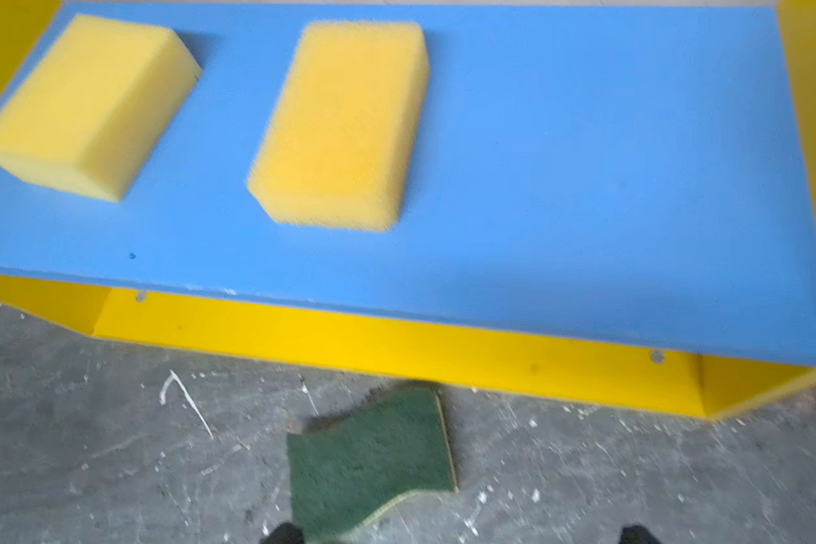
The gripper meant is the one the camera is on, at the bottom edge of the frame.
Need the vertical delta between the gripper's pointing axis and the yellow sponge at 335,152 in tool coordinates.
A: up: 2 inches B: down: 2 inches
A
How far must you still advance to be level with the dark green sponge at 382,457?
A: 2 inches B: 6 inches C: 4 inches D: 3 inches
B
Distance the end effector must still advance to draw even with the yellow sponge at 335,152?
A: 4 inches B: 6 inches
B
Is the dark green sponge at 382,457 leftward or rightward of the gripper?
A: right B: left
B
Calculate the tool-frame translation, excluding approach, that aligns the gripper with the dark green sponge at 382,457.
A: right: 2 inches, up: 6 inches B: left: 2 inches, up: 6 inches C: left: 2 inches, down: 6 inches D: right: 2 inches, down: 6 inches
C
